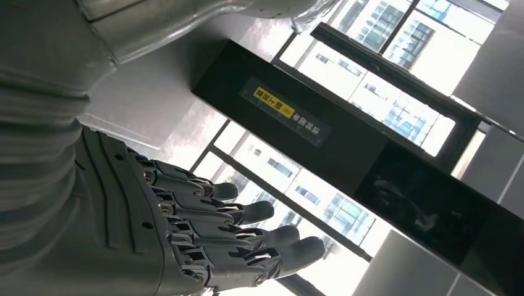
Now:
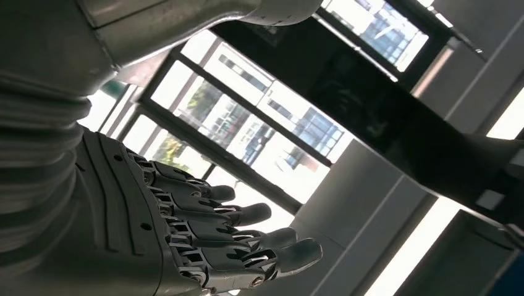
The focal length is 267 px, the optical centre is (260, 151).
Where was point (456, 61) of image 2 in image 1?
[491, 144]
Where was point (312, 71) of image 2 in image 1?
[359, 170]
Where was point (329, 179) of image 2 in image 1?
[369, 277]
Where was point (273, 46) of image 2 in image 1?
[316, 146]
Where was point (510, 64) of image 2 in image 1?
out of view
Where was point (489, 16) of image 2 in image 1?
[515, 102]
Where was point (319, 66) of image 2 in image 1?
[366, 165]
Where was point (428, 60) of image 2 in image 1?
[459, 144]
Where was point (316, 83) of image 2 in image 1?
[364, 184]
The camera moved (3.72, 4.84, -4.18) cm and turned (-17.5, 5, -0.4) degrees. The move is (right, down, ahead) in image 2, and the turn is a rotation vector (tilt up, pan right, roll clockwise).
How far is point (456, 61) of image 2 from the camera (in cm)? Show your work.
Match in image 1: (491, 144)
Lens distortion: small
With the camera's turn undone = (491, 144) rotated by (17.5, -5, 0.4) degrees = (464, 64)
Parallax in x = 464 - 456 = 8 px, too small to triangulate
Depth ≈ 222.5 cm
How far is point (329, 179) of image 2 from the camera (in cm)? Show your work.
Match in image 1: (369, 277)
Lens distortion: small
With the camera's turn undone = (369, 277) rotated by (17.5, -5, 0.4) degrees = (334, 186)
Parallax in y = 186 - 179 = 7 px, too small to triangulate
Depth ≈ 223.3 cm
